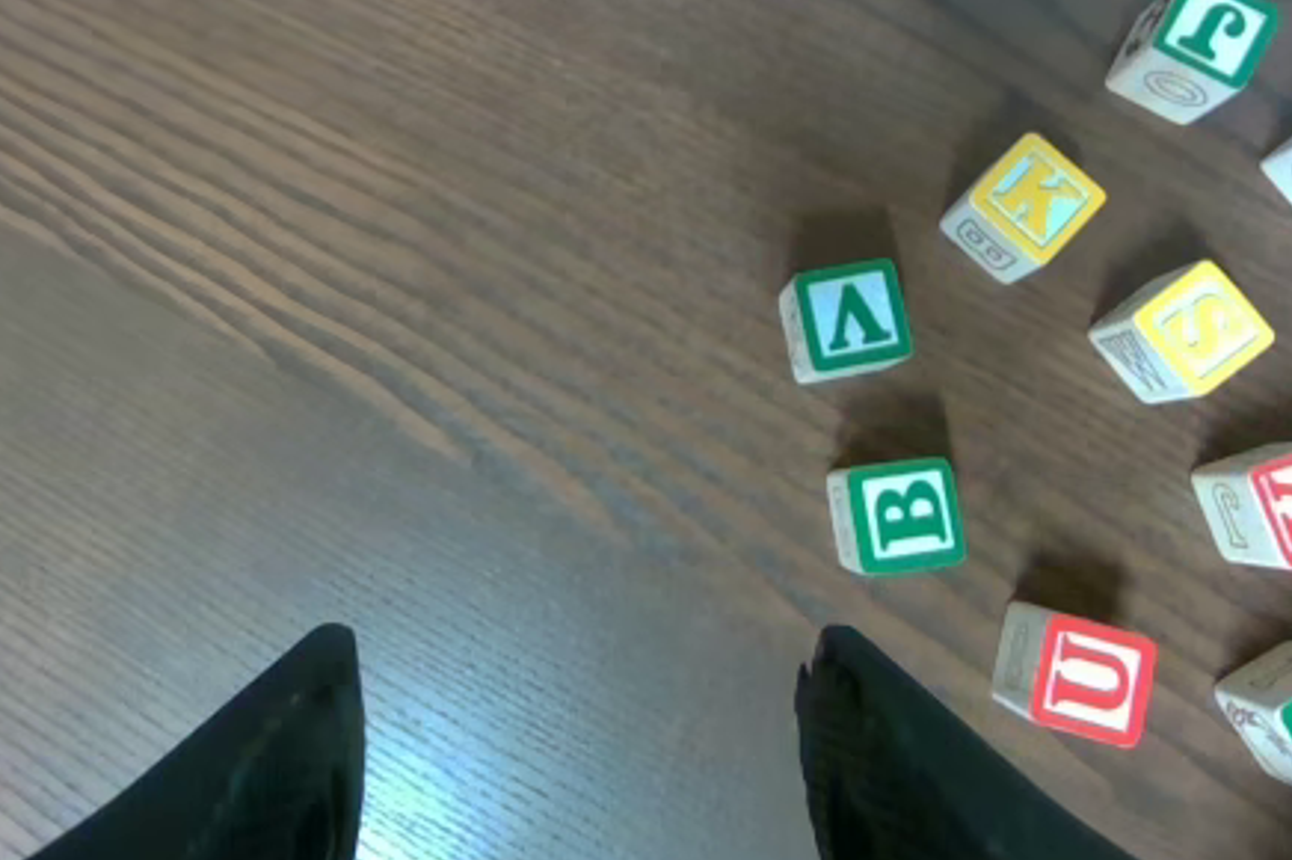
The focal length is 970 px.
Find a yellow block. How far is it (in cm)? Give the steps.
Location: (1035, 197)
Endpoints: (1000, 160), (1074, 234)
Apparent span = sqrt((1074 - 1000)^2 + (234 - 160)^2) = 105 px
True span: about 3.0 cm
Depth = focal length * true span / apparent span = 970 * 3.0 / 105 = 27.7 cm
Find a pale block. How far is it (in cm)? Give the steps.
Location: (1201, 34)
Endpoints: (1138, 21), (1250, 76)
Apparent span = sqrt((1250 - 1138)^2 + (76 - 21)^2) = 125 px
True span: about 3.6 cm
Depth = focal length * true span / apparent span = 970 * 3.6 / 125 = 27.9 cm
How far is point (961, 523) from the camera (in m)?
0.301
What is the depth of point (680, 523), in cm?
30.7
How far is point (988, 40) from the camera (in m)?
0.323
